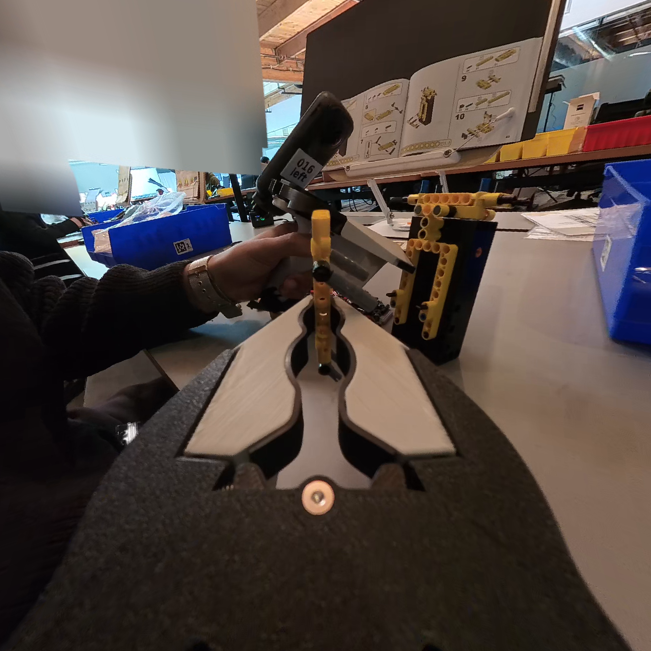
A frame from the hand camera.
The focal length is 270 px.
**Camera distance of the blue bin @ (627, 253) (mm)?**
196 mm.

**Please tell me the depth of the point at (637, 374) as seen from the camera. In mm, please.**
184 mm.

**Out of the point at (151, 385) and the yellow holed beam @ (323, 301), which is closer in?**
The yellow holed beam @ (323, 301).

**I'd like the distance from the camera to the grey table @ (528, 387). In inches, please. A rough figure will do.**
7 in.

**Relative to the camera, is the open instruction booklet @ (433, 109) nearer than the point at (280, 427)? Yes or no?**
No.

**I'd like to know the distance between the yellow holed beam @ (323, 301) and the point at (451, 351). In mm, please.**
139 mm.

